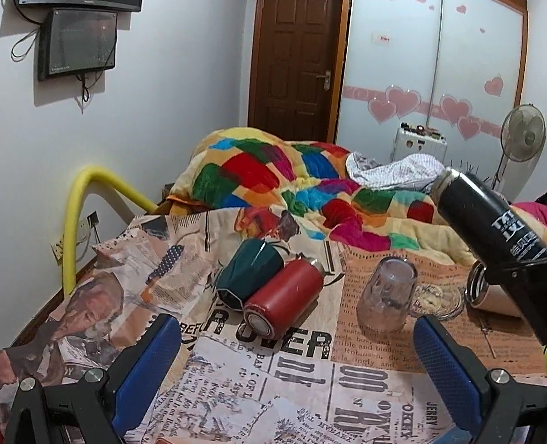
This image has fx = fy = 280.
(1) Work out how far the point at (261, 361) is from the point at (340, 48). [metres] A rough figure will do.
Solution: 2.12 metres.
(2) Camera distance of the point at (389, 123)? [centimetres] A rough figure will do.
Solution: 195 centimetres.
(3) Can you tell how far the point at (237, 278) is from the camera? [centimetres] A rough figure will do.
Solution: 35 centimetres.
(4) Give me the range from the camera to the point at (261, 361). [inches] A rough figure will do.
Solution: 12 inches.
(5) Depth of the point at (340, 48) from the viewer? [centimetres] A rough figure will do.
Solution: 175 centimetres.
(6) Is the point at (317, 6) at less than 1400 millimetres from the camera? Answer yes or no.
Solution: No.
